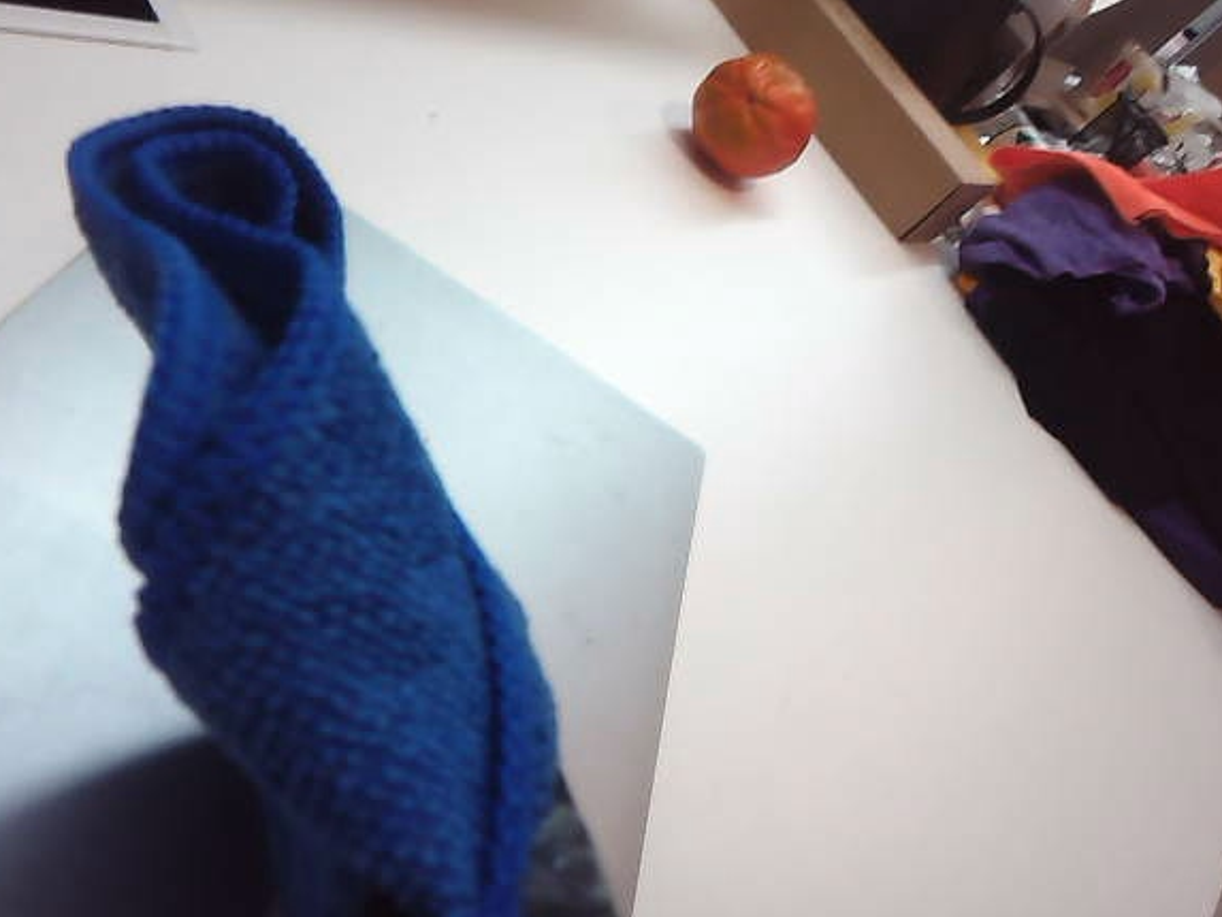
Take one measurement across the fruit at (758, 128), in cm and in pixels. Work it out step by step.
Physical span: about 7.8 cm
Endpoints: (706, 76), (793, 163)
Apparent span = sqrt((793 - 706)^2 + (163 - 76)^2) = 123 px
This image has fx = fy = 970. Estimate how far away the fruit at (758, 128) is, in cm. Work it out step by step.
Distance from the camera = focal length * physical span / apparent span = 970 * 7.8 / 123 = 61.5 cm
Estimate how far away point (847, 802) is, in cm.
37.1
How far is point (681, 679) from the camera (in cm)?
35.8
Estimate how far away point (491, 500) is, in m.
0.330
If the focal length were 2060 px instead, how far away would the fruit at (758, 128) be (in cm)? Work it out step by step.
Distance from the camera = focal length * physical span / apparent span = 2060 * 7.8 / 123 = 130.6 cm
